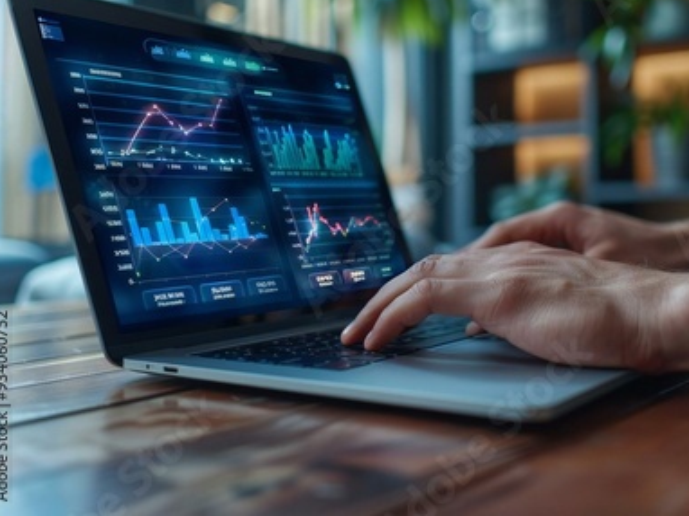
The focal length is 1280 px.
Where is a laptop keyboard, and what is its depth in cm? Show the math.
Pixel: (341, 354)
Endpoints: (197, 354), (464, 332)
Span in the image = √((464 - 197)² + (354 - 332)²) = 268 px
Real span ≈ 13.8 cm
Distance from the camera = focal length × real span / span in the image = 1280 × 13.8 / 268 = 65.9 cm
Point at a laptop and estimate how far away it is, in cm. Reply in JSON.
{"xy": [248, 215], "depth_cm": 73.9}
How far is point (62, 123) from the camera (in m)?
0.66
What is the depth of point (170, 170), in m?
0.70
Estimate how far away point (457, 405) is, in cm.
53.5
